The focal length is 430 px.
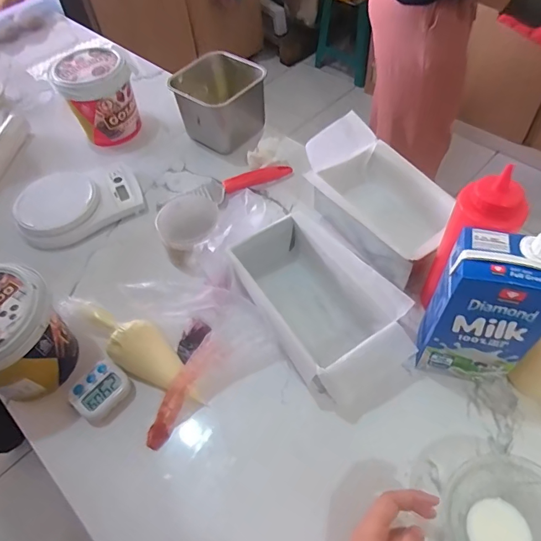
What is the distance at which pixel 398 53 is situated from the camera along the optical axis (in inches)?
48.22

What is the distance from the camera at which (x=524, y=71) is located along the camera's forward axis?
61.11 inches

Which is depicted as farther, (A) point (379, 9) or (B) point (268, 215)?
(A) point (379, 9)

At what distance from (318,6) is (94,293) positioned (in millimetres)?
1938

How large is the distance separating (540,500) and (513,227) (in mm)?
254

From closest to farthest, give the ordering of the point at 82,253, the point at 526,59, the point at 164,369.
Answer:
1. the point at 164,369
2. the point at 82,253
3. the point at 526,59

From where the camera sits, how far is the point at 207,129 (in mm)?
719

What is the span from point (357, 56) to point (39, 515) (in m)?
2.171

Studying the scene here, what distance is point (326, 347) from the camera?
55.2 centimetres

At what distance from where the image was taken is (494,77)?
1601 millimetres

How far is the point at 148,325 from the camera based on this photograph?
0.521m

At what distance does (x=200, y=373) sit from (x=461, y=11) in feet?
3.805

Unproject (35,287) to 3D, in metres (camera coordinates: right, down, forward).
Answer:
(-0.246, 0.018, 0.455)

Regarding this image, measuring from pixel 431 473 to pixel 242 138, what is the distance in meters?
0.581

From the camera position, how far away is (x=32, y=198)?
66.2 cm

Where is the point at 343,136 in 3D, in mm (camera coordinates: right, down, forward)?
(104, -192, 620)

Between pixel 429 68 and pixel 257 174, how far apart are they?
796mm

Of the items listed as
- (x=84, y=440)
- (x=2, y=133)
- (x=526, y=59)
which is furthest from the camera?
(x=526, y=59)

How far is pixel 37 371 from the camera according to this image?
0.481m

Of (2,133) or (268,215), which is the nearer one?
(268,215)

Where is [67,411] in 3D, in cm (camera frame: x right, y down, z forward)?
(-23.8, 16.5, 50.7)

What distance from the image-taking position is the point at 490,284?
1.202 feet

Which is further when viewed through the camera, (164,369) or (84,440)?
(164,369)
